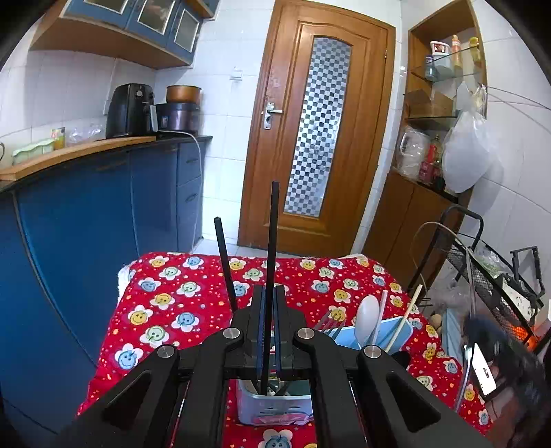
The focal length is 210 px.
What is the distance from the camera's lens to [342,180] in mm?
1328

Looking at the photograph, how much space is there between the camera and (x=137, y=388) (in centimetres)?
4.5

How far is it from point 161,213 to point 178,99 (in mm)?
682

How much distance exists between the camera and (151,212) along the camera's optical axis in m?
0.843

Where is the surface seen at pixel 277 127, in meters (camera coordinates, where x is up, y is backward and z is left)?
(0.677, -1.208, -0.041)

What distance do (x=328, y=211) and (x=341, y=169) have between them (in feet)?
0.993

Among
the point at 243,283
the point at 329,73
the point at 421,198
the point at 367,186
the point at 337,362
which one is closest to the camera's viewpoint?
the point at 337,362

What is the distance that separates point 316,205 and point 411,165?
2.283ft

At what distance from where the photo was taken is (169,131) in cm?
100.2

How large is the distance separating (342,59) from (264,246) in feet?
4.794

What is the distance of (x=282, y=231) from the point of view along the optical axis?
1.521 m

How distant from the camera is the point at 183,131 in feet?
3.442

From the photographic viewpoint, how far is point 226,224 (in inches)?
61.45

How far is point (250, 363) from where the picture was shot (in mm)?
65

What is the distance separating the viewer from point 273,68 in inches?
40.36

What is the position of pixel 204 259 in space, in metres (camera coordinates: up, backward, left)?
(-0.047, -0.420, 0.137)

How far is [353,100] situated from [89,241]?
4.990ft

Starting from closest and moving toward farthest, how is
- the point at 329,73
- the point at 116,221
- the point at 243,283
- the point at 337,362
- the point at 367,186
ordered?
the point at 337,362 → the point at 243,283 → the point at 116,221 → the point at 329,73 → the point at 367,186

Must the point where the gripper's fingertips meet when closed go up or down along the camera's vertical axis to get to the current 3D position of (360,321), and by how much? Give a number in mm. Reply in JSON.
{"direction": "down", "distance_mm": 47}

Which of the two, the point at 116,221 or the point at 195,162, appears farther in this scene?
the point at 195,162

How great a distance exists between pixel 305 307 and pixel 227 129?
1268 mm

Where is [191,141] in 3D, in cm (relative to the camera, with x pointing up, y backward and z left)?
(52.2, -103.8, 44.2)

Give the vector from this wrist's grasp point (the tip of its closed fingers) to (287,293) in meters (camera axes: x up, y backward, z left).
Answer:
(-0.068, -0.244, -0.030)

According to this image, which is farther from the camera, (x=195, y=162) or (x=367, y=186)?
(x=367, y=186)

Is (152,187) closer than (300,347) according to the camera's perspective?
No

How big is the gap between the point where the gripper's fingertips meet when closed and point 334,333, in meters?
0.099

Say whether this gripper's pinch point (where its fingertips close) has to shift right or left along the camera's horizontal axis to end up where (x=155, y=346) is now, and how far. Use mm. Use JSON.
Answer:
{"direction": "left", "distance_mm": 153}
